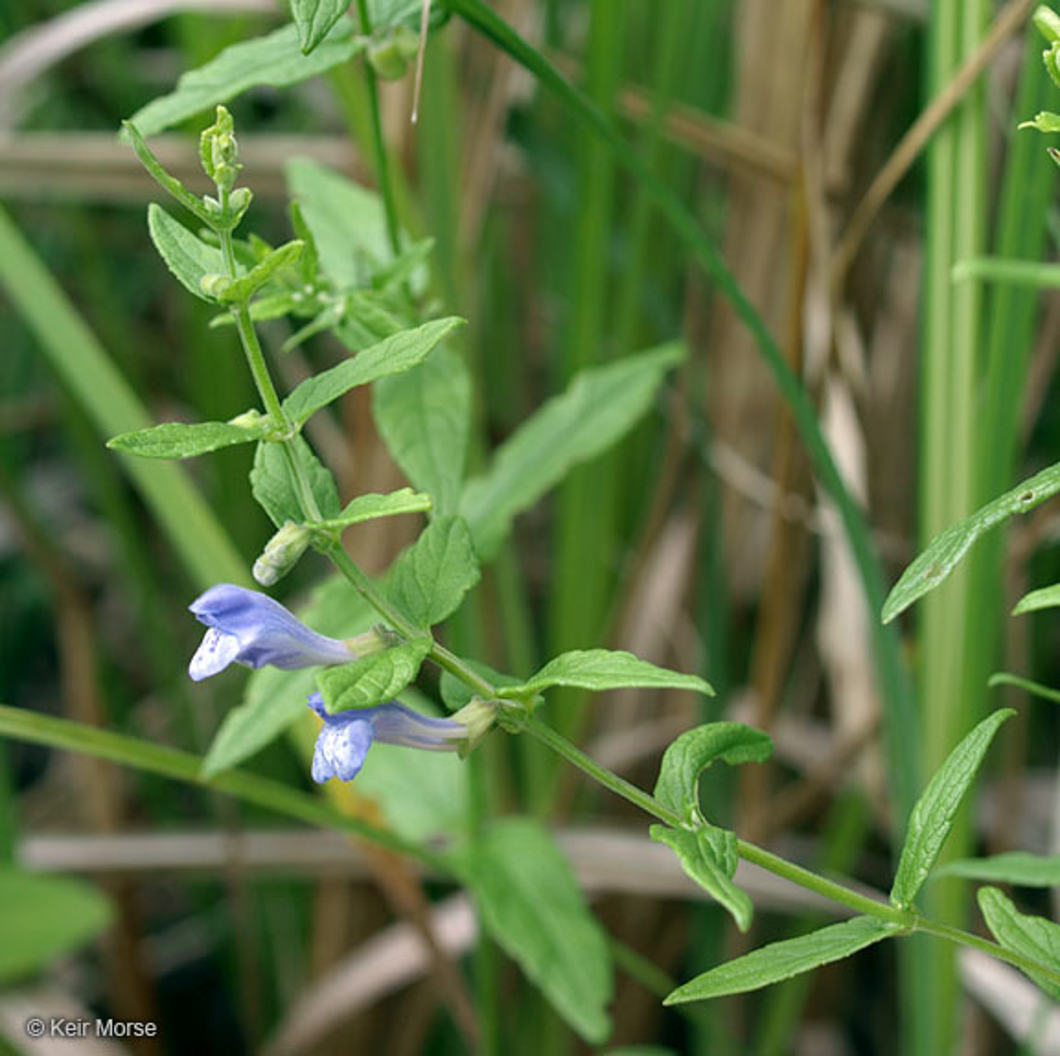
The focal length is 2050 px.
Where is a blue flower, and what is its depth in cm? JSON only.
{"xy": [256, 635], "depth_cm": 24.2}
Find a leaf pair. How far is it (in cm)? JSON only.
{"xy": [902, 891], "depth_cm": 24.7}
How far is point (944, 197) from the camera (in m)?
0.367
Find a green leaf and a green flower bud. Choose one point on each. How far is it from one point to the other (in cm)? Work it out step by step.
Green leaf: at (247, 74), depth ≈ 31.5 cm
Green flower bud: at (221, 151), depth ≈ 24.2 cm
Gap in the image plane ≈ 2.6 cm
Depth gap = 31.5 − 24.2 = 7.3 cm
Total distance = √(gap in the image plane² + depth gap²) = √(2.6² + 7.3²) = 7.7 cm
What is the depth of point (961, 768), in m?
0.249
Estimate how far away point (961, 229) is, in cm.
36.5
